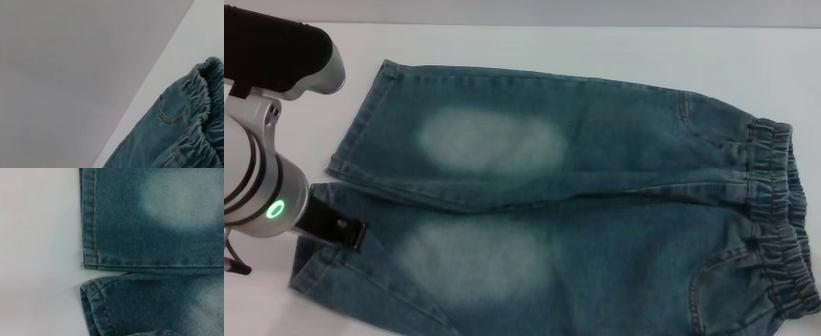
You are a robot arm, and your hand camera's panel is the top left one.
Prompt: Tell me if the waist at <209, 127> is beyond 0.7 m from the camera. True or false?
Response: False.

